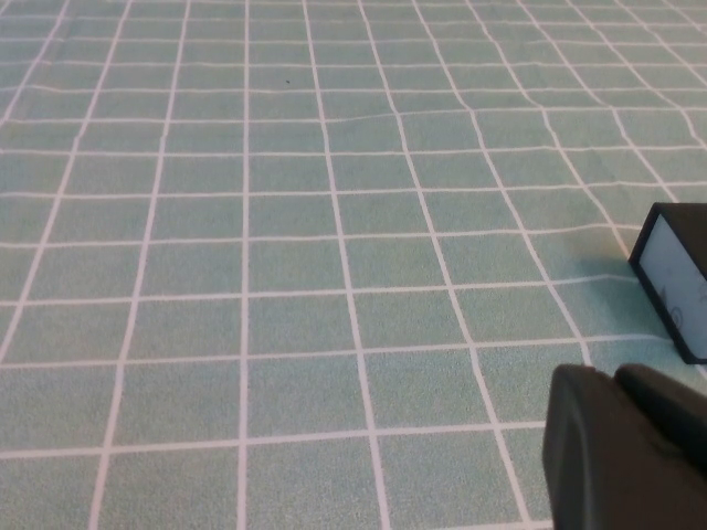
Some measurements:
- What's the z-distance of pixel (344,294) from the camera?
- Somewhere near 30.8 cm.
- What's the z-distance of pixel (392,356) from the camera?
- Somewhere near 28.1 cm.
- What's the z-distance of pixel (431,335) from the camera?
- Somewhere near 29.1 cm.
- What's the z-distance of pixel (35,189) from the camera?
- Somewhere near 35.7 cm.
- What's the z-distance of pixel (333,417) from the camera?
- Somewhere near 25.6 cm.
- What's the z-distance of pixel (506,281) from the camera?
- Somewhere near 32.0 cm.
